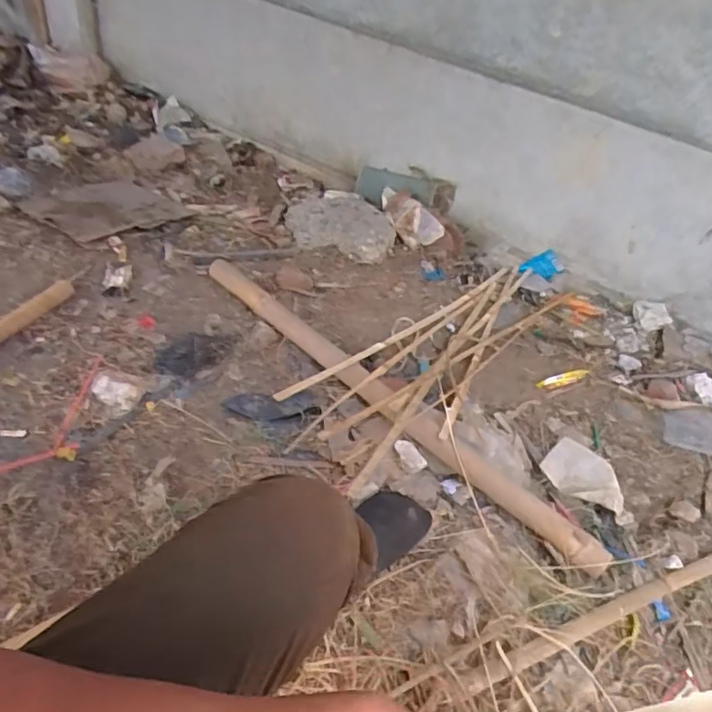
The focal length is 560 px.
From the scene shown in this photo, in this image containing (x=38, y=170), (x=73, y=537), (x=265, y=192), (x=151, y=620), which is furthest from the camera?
(x=265, y=192)

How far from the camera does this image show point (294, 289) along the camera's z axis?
1.276 metres

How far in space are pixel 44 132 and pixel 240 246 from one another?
0.735 meters

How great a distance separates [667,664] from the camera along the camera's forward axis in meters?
0.819

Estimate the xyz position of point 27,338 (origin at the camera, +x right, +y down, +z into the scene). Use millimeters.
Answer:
(-615, -33, 1058)

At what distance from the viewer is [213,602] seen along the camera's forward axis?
0.370m

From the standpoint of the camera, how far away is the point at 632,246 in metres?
1.364

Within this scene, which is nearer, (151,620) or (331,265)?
(151,620)

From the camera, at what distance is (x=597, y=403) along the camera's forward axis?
3.925 feet

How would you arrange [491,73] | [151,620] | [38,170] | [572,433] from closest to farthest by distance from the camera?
1. [151,620]
2. [572,433]
3. [491,73]
4. [38,170]

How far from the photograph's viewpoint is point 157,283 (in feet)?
3.986

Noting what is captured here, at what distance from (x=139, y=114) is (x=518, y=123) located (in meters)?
1.138

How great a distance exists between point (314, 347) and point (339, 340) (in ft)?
0.245

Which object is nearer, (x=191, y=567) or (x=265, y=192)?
(x=191, y=567)

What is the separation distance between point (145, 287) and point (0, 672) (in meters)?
0.968

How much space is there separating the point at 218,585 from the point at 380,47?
1.409 meters

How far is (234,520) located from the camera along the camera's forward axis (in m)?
0.401

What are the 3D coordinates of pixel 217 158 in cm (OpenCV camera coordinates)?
(-41.6, -59.5, 169.9)

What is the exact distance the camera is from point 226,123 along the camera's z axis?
5.988ft

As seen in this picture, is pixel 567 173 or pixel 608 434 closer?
pixel 608 434

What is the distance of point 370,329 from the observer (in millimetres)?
1232

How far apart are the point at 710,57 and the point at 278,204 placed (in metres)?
1.032

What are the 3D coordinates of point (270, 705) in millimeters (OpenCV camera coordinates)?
(-41, 169, 273)
